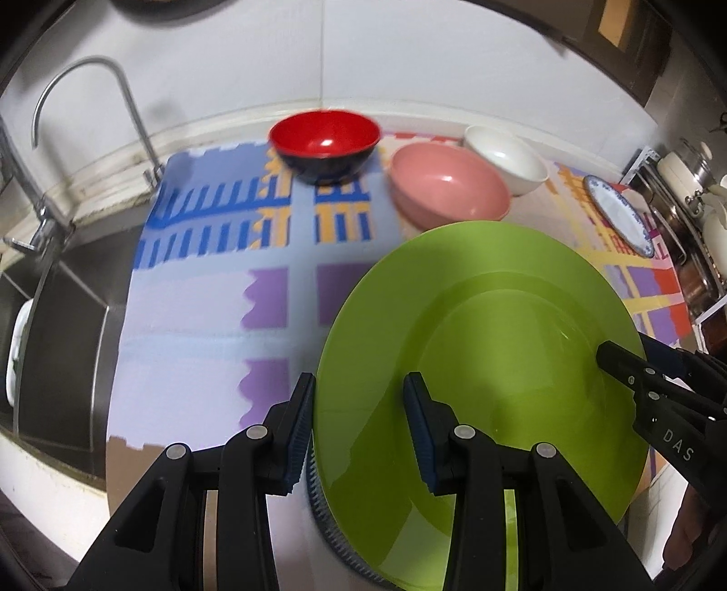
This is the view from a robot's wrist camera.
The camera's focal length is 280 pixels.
Question: 10 cm: is the red bowl at (325, 143) farther than that from the camera?
Answer: yes

Question: Determine whether the pink bowl at (448, 191) is located at a distance greater than 20 cm from the camera.
Answer: yes

Question: Figure out whether the white bowl at (507, 157) or the surface at (425, 516) is nearer the camera.
Answer: the surface at (425, 516)

Question: distance camera the large green plate at (491, 364)
Answer: 14.5 cm

Question: Which is closer to the camera if you compare the surface at (387, 317) and the surface at (457, 296)?
Answer: the surface at (387, 317)

Question: nearer the camera? the surface at (342, 290) or the surface at (257, 457)
Answer: the surface at (257, 457)

Question: How far is the surface at (525, 367) from where the picture was taken?
Answer: 14.5 cm

